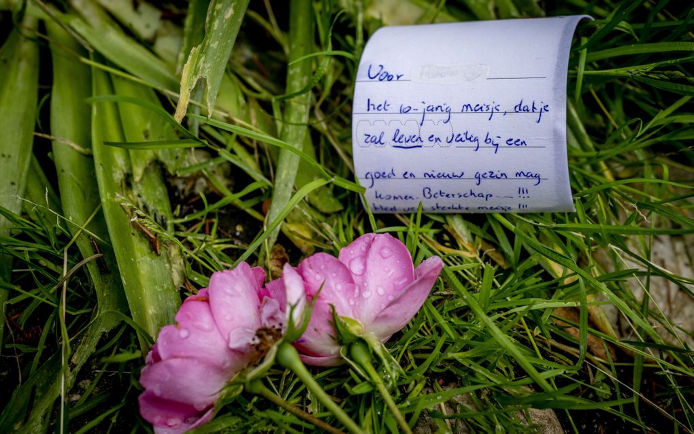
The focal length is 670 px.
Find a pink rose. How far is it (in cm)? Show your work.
Pixel: (361, 292)
Endpoints: (295, 343), (438, 257)
Apparent size = √((438 − 295)² + (343 − 257)²) = 167 px
Physical size ≈ 6.2 cm
Distance = focal length × physical size / apparent size = 670 × 6.2 / 167 = 24.9 cm
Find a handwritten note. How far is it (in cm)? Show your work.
Pixel: (464, 118)
Endpoints: (354, 143), (564, 93)
Apparent size = √((564 − 354)² + (143 − 93)²) = 216 px
Physical size ≈ 9.6 cm
Distance = focal length × physical size / apparent size = 670 × 9.6 / 216 = 29.8 cm
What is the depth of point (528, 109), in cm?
28.8
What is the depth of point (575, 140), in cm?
34.3
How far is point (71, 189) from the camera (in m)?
0.307
